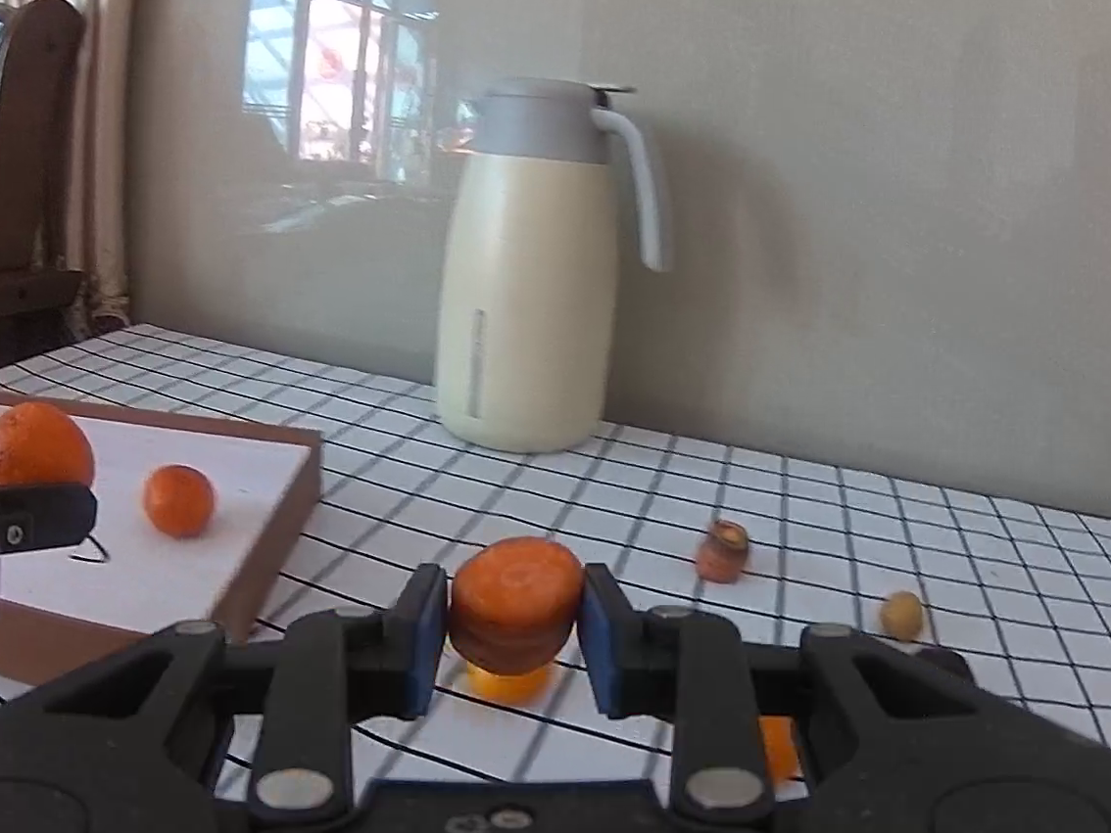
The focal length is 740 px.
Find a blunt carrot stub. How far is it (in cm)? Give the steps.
Location: (516, 593)
Opposite edges: (504, 676), (524, 536)
Size in the image = sqrt((524 - 504)^2 + (676 - 536)^2) = 141 px
Actual size: about 2.7 cm
Depth = focal length * actual size / size in the image = 740 * 2.7 / 141 = 14.2 cm
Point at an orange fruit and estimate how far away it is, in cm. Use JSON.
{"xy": [31, 443], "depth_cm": 18.0}
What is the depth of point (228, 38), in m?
0.685
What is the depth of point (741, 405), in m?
0.609
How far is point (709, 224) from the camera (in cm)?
57.8
